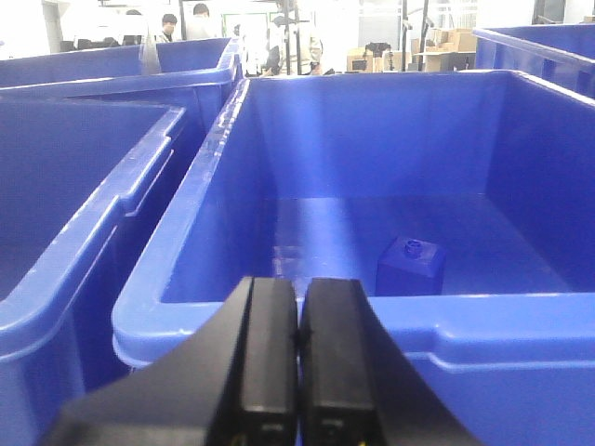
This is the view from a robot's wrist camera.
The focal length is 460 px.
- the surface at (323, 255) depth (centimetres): 50.6
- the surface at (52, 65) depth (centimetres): 75.6
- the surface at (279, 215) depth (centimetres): 59.8
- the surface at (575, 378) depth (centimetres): 16.0
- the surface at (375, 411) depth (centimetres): 7.1
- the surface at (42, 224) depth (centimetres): 51.9
